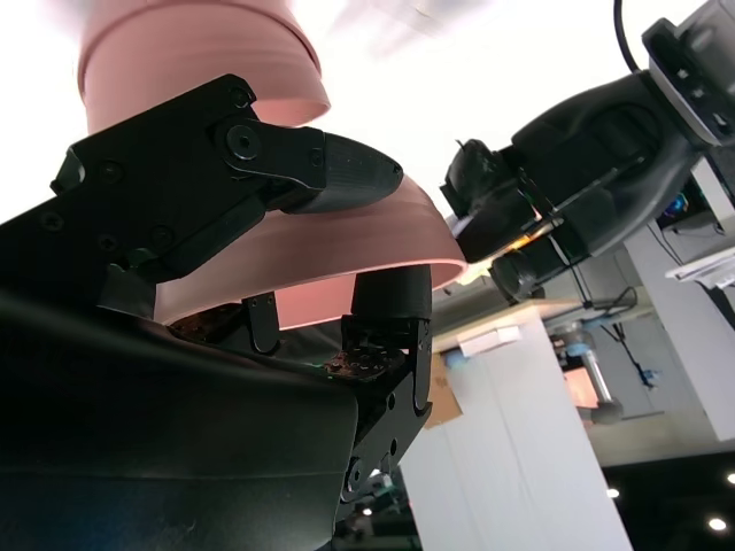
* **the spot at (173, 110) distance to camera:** 7.9 cm.
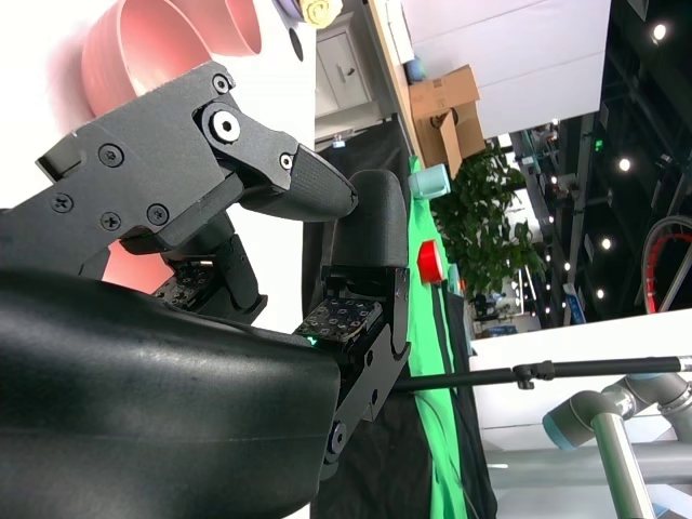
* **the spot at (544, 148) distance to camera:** 491.8 cm.
